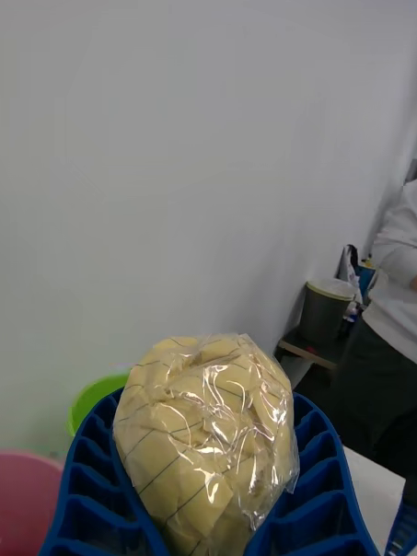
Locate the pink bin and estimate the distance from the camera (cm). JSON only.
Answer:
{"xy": [18, 503], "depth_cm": 31.7}

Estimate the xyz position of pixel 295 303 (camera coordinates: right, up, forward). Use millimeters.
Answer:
(357, -104, 1492)

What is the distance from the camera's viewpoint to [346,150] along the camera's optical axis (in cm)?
134.7

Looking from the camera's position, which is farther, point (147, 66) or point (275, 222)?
point (275, 222)

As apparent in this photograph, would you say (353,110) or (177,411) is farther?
(353,110)

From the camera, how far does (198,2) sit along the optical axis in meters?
0.455

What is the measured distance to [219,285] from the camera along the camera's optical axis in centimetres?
80.3

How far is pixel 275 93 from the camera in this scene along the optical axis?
0.722m

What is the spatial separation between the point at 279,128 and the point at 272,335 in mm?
784

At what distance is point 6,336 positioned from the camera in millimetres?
386

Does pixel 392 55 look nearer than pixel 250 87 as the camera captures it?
No

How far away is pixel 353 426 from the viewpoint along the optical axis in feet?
3.650

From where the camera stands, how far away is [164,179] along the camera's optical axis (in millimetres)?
519

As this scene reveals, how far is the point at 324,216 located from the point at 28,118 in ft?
4.154

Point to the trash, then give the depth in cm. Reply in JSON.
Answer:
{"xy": [208, 440], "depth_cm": 8.6}

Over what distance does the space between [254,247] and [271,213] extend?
0.328 ft

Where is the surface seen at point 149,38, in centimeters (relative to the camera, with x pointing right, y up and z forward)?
(-6.7, 27.5, 41.0)

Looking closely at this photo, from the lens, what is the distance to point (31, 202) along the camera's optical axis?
0.356 metres

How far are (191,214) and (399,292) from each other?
0.706 metres
